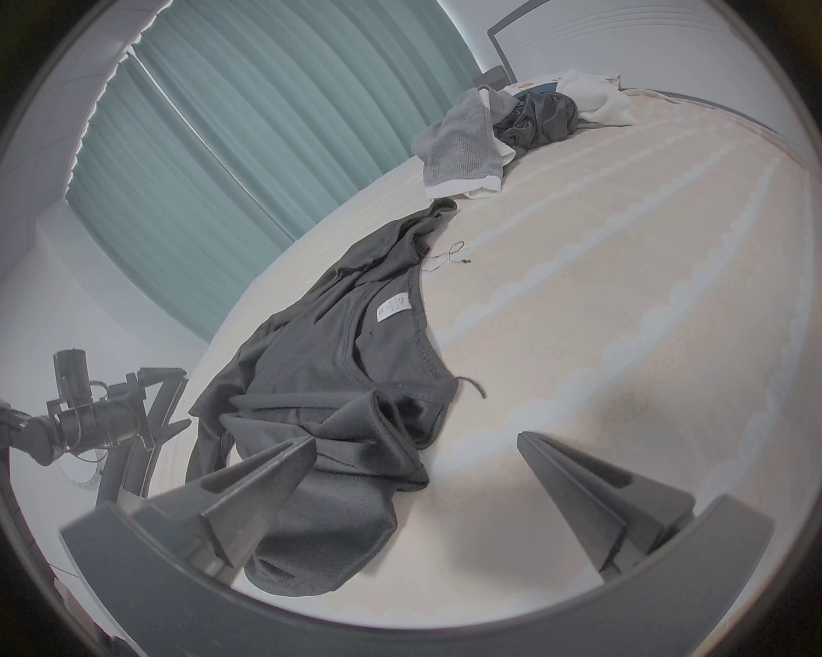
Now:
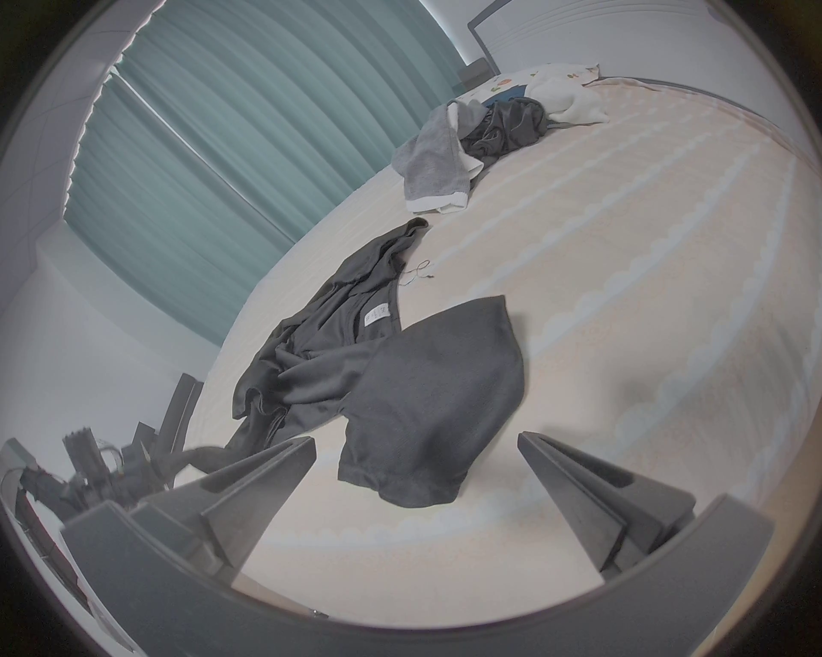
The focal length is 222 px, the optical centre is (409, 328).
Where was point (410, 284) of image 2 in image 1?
[438, 270]
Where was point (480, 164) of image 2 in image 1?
[513, 152]
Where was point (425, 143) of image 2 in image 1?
[453, 124]
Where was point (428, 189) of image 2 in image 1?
[454, 172]
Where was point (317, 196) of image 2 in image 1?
[321, 195]
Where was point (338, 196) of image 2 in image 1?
[343, 194]
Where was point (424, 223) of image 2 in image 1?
[452, 206]
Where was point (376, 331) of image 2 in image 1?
[392, 327]
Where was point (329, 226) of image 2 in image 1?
[332, 222]
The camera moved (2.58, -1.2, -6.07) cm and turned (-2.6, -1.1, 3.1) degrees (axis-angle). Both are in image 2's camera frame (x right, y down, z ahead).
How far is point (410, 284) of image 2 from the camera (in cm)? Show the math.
Same point in image 1: (438, 270)
Lens distortion: small
Without the rotation = (438, 270) rotated by (2.6, 1.1, -3.1) degrees = (439, 257)
Parallax in x = 439 - 410 = 29 px
Pixels from centre = 439 - 409 = 30 px
Depth = (focal length * move right - pixels from centre * move ahead) / parallax = (222 * 2.58 - 30 * (-6.07)) / 29 = (572.76 - (-182.1)) / 29 = 754.86 / 29 = 26.0 cm
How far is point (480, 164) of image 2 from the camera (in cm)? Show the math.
Same point in image 1: (513, 152)
Lens distortion: too large to triangulate
Estimated depth ≈ 30.1 cm
